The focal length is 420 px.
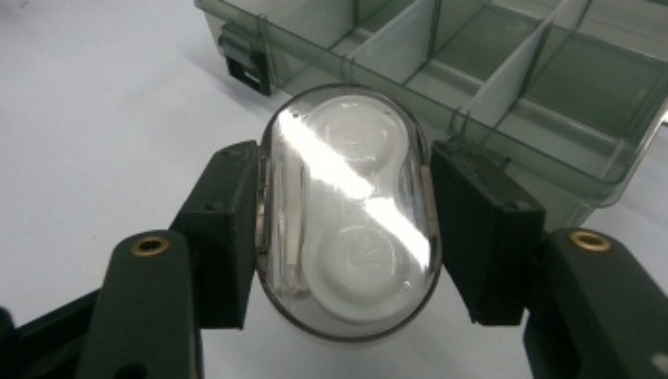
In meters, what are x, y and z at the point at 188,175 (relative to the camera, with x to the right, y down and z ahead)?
(-0.065, -0.006, 0.183)

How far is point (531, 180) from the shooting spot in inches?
5.24

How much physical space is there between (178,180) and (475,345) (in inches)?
5.27

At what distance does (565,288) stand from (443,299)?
8.3 centimetres

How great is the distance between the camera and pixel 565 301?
0.07m

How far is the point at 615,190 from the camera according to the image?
0.395ft

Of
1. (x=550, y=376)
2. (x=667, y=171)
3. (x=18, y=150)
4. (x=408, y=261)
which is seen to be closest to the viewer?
(x=550, y=376)

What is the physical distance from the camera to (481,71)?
198 millimetres

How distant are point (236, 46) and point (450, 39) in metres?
0.10

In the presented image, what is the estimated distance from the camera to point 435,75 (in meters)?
0.21

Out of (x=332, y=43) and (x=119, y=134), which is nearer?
(x=119, y=134)

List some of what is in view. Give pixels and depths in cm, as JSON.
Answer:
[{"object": "oval case", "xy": [347, 213], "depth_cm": 9.3}]

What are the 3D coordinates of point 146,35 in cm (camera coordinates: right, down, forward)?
(-11.4, -9.4, 24.6)

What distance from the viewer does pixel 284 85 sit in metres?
0.20

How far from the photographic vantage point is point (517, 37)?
17.4 cm

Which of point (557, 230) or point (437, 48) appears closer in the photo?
point (557, 230)

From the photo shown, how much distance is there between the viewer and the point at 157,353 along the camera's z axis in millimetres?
50

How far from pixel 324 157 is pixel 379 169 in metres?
0.01
